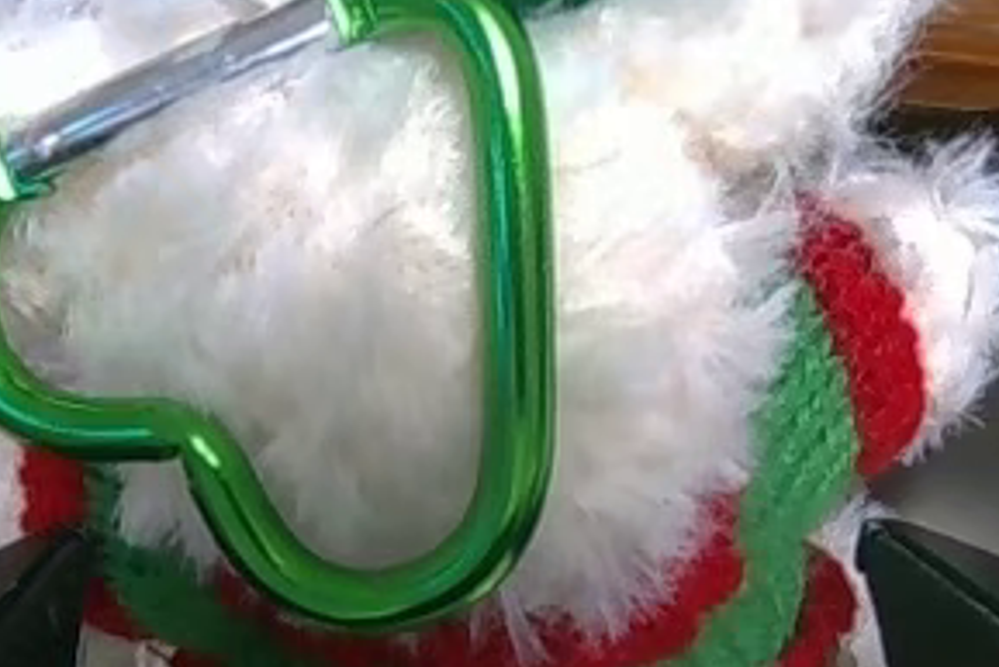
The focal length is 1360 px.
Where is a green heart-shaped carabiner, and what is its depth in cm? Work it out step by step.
Location: (368, 1)
Edge pixels: (241, 25), (241, 571)
Size in pixels = 571 - 25 = 546 px
Real size ≈ 3.7 cm
Distance from the camera = focal length · real size / size in pixels = 1360 · 3.7 / 546 = 9.2 cm
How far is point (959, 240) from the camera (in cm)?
12.0
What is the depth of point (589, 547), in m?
0.096
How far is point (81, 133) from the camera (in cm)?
9.4
